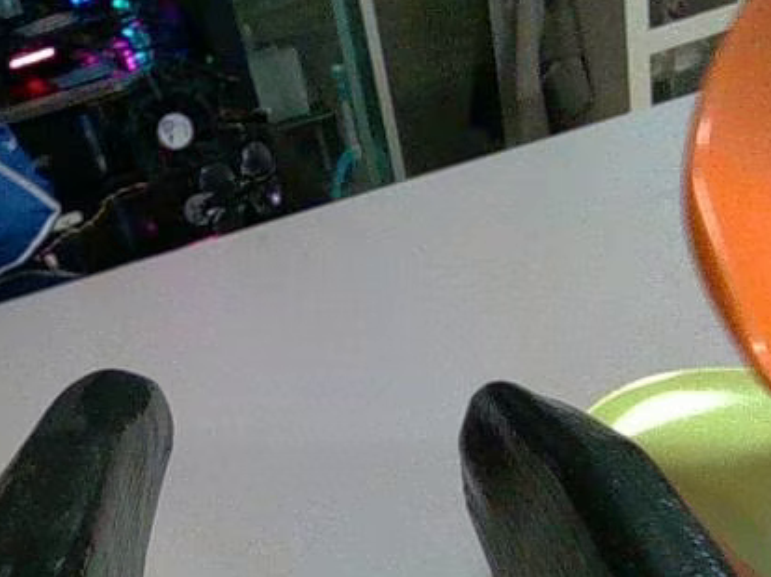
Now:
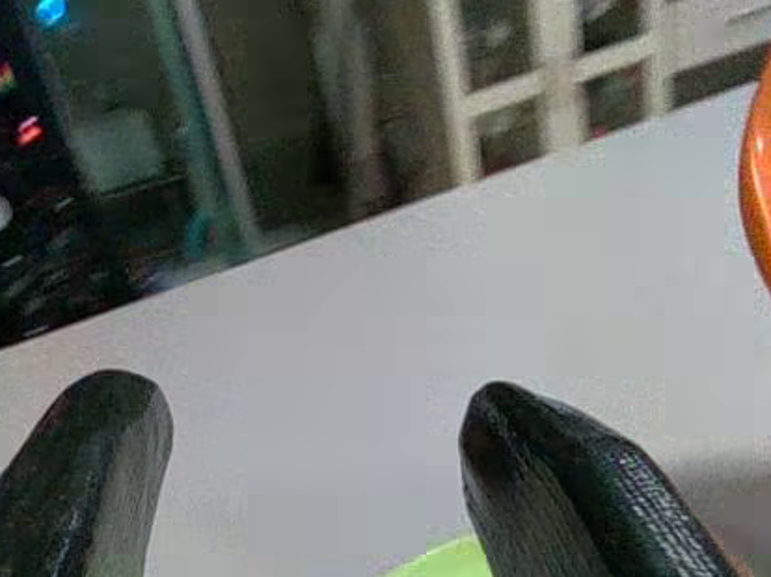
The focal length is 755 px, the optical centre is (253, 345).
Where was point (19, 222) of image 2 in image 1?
[200, 139]
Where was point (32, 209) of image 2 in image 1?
[213, 127]
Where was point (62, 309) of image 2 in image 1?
[239, 218]
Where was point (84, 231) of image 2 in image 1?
[262, 148]
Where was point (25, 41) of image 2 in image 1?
out of view
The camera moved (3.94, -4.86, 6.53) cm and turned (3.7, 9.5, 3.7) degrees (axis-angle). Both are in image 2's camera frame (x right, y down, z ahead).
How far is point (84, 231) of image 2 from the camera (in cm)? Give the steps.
In image 1: (262, 148)
Lens distortion: small
Without the rotation = (262, 148) rotated by (-3.7, -9.5, -3.7) degrees = (125, 201)
Disparity in x = 125 - 84 = 41 px
Pixels from centre = 125 - 253 = -128 px
Depth = (focal length * move right - pixels from centre * move ahead) / disparity = (755 * 3.94 - (-128) * 6.53) / 41 = (2974.7 - (-835.84)) / 41 = 3810.54 / 41 = 92.9 cm
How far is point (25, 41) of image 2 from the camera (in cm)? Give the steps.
In image 1: out of view, so can't triangulate
Estimated depth: about 106.6 cm
